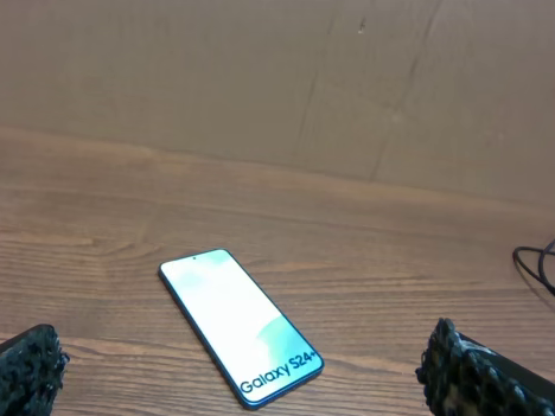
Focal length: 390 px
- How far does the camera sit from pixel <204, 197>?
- 488mm
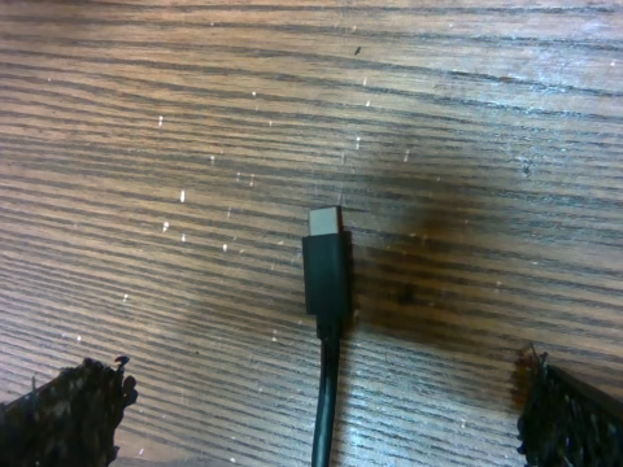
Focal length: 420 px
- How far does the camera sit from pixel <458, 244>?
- 104mm
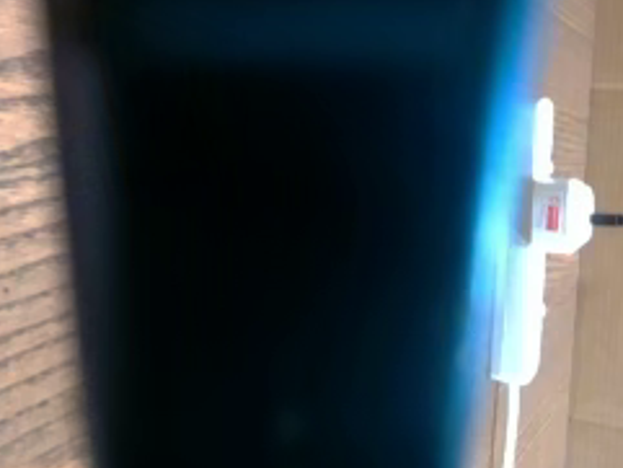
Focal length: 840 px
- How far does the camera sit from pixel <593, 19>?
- 937mm
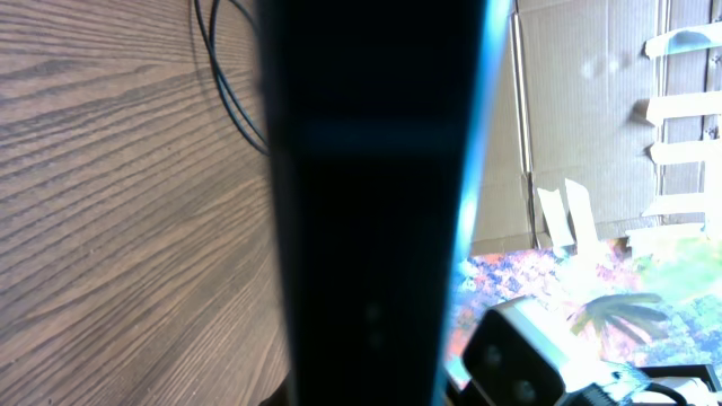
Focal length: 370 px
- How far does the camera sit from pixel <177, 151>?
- 293mm
